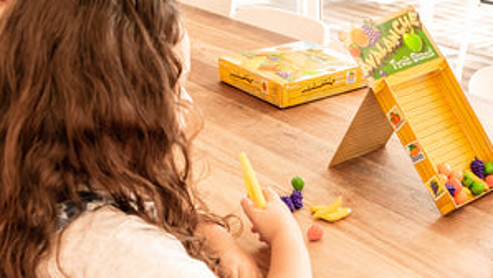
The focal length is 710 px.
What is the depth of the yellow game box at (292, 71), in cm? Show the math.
Edge pixels: (222, 83), (352, 57)
Real size ≈ 30.7 cm
Size in the image = √((352 − 222)² + (83 − 57)²) = 133 px
Depth = focal length × real size ÷ size in the image = 710 × 30.7 ÷ 133 = 163.9 cm
